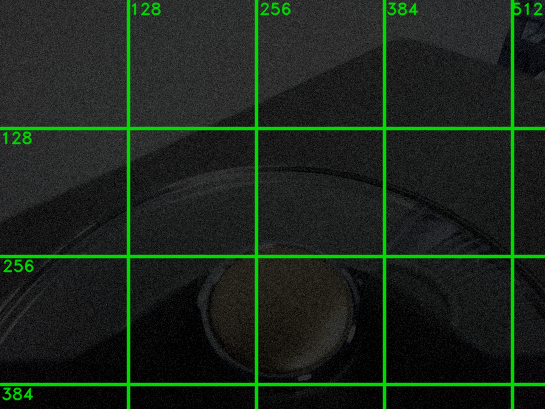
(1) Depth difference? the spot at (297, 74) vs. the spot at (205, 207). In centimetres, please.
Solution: 53.2 cm
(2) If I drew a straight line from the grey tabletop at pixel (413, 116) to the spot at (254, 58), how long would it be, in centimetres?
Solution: 28.0 cm
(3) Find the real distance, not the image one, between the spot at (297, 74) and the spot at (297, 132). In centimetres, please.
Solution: 16.8 cm
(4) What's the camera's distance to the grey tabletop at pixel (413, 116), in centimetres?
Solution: 65.1 cm
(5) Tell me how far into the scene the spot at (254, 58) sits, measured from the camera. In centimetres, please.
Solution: 65.3 cm
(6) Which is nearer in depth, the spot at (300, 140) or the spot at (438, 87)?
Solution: the spot at (300, 140)
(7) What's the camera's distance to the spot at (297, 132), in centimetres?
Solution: 63.0 cm
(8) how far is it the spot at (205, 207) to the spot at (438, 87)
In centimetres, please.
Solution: 65.0 cm
